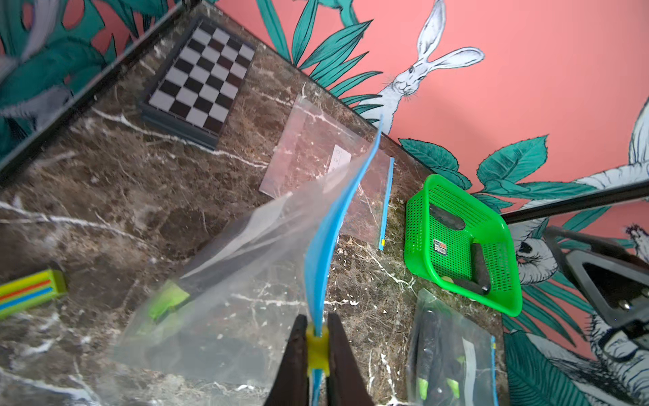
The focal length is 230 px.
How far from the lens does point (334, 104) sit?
0.62 meters

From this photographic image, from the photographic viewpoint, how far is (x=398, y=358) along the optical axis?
0.49 metres

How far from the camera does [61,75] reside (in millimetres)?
345

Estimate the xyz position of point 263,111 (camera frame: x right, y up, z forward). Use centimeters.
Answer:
(-12.2, 17.9, 50.8)

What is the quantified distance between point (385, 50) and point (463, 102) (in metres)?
0.25

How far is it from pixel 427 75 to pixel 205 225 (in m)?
0.60

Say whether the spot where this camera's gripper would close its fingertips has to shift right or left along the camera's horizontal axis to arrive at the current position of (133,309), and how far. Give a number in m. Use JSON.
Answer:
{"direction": "left", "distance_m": 0.254}

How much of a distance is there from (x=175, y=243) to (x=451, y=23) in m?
0.66

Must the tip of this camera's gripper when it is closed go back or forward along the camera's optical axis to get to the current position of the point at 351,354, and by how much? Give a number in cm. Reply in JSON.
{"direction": "back", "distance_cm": 2.4}

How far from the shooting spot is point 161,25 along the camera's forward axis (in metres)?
0.46

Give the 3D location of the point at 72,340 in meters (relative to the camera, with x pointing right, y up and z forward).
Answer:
(-0.301, -0.166, 0.278)

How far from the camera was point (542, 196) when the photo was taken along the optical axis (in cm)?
78.1

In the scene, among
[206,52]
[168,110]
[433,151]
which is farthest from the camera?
[433,151]

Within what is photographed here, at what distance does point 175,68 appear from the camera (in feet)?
1.32

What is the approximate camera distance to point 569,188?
2.376ft

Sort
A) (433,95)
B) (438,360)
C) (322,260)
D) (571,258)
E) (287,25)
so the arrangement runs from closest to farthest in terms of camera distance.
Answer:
1. (322,260)
2. (571,258)
3. (438,360)
4. (287,25)
5. (433,95)

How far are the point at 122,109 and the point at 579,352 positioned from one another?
116.9 cm

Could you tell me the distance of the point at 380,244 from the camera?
0.55 meters

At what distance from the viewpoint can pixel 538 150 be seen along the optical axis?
0.65 metres

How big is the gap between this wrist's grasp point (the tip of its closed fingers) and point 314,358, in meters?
0.01

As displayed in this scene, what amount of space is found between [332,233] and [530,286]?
0.99 metres

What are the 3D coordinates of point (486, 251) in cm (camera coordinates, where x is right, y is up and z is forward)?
(53.5, -16.3, 72.0)

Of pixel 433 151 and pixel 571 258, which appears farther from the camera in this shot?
pixel 433 151

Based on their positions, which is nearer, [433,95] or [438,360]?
[438,360]

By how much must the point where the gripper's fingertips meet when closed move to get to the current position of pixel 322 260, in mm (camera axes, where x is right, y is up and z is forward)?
(2, 24, 5)

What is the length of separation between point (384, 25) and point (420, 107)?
23.1 centimetres
